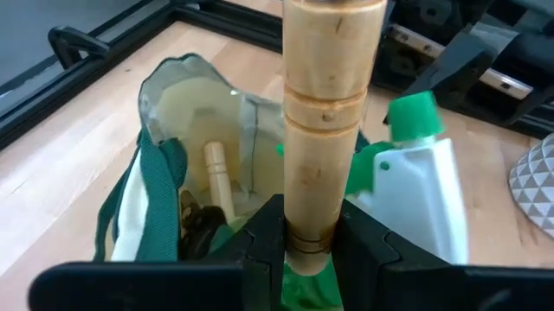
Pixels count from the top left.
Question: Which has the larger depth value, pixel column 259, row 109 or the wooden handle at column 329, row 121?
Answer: pixel column 259, row 109

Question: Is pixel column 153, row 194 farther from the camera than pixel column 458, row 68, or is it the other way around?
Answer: pixel column 458, row 68

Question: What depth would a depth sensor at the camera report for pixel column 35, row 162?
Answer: 27.1 centimeters

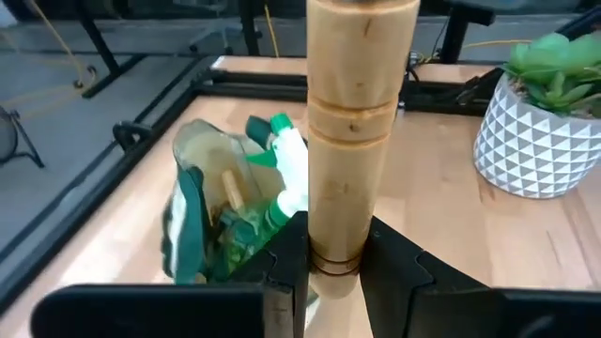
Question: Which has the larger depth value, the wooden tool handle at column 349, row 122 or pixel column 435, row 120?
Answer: pixel column 435, row 120

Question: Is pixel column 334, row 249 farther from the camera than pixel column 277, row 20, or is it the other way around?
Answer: pixel column 277, row 20

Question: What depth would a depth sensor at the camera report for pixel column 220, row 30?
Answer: 303.9 centimeters

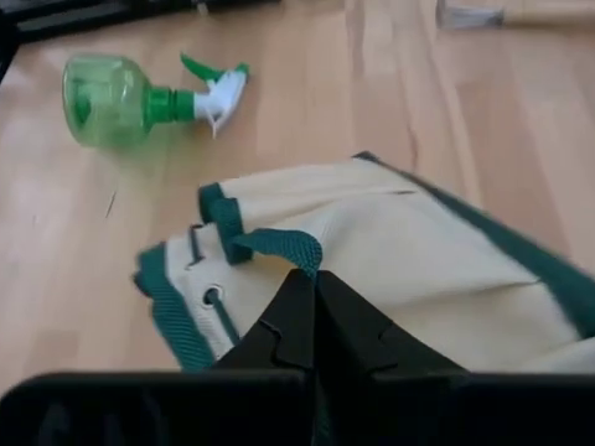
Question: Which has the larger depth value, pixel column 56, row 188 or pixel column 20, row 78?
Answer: pixel column 20, row 78

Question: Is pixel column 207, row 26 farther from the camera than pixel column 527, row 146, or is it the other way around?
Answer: pixel column 207, row 26

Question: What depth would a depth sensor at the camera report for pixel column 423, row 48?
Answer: 40.6 centimeters

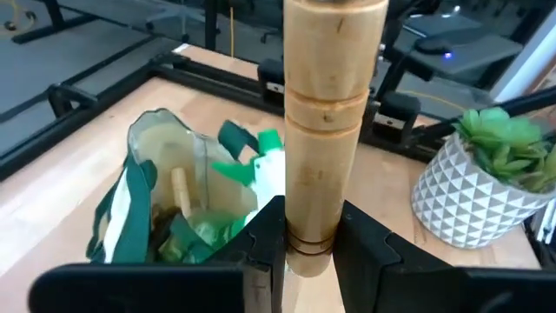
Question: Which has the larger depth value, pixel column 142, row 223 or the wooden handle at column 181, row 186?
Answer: the wooden handle at column 181, row 186

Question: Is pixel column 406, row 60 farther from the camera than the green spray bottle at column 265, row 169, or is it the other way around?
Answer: pixel column 406, row 60

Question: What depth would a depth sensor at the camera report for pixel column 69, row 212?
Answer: 32.7 centimeters

